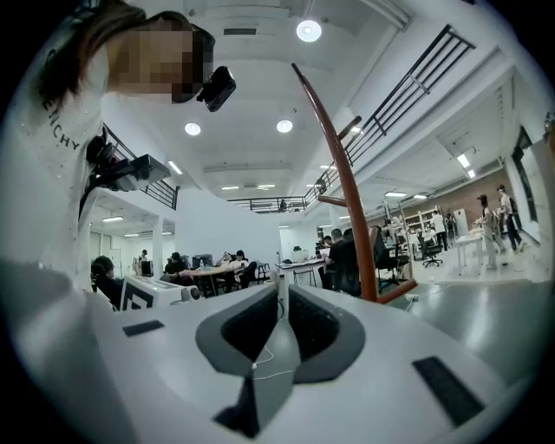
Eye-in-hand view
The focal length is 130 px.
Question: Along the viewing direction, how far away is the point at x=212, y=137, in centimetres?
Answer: about 416.1 cm

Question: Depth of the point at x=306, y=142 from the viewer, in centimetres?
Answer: about 494.0 cm

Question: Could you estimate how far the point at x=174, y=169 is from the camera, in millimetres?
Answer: about 4492 mm

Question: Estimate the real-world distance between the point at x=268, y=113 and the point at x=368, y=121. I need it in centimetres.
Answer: about 312.1 cm

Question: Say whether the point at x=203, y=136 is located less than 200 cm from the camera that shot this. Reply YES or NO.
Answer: NO

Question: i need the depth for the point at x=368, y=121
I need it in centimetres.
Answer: about 236.5 cm

